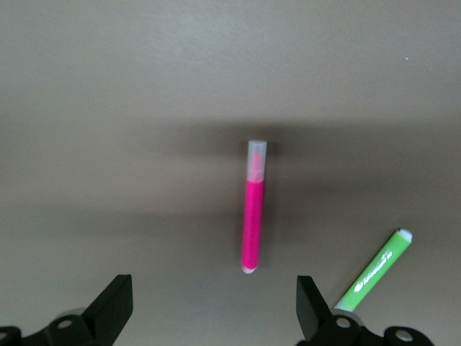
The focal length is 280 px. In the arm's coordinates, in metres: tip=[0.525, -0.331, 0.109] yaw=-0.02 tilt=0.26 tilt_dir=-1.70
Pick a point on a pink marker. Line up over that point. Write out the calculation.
Pink marker: pixel (253, 216)
Going straight down, the gripper lands at: (224, 202)
Error right in the image ~ 0.026 m
Error up in the image ~ -0.010 m
Image right, in the arm's axes = (cos(yaw), sin(yaw)) = (cos(-0.02), sin(-0.02)) = (1.000, -0.020)
Image up, in the arm's axes = (-sin(yaw), cos(yaw)) = (0.020, 1.000)
Move = error right * image right + error up * image up = 0.026 * (1.000, -0.020) + (-0.010) * (0.020, 1.000) = (0.026, -0.011) m
New position = tip + move = (0.525, -0.331) + (0.026, -0.011) = (0.551, -0.342) m
Distance to move = sqrt(0.026**2 + (-0.011)**2) = 0.028 m
Lined up already (within 0.02 m)? 0.028 >= 0.02, so no
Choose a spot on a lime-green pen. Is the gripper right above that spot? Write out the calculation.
Lime-green pen: pixel (375, 271)
Going straight down, the gripper lands at: (224, 202)
Error right in the image ~ 0.146 m
Error up in the image ~ -0.068 m
Image right, in the arm's axes = (cos(yaw), sin(yaw)) = (cos(-0.02), sin(-0.02)) = (1.000, -0.020)
Image up, in the arm's axes = (-sin(yaw), cos(yaw)) = (0.020, 1.000)
Move = error right * image right + error up * image up = 0.146 * (1.000, -0.020) + (-0.068) * (0.020, 1.000) = (0.145, -0.071) m
New position = tip + move = (0.525, -0.331) + (0.145, -0.071) = (0.670, -0.402) m
Distance to move = sqrt(0.145**2 + (-0.071)**2) = 0.161 m
Lined up (within 0.02 m)? 0.161 >= 0.02, so no
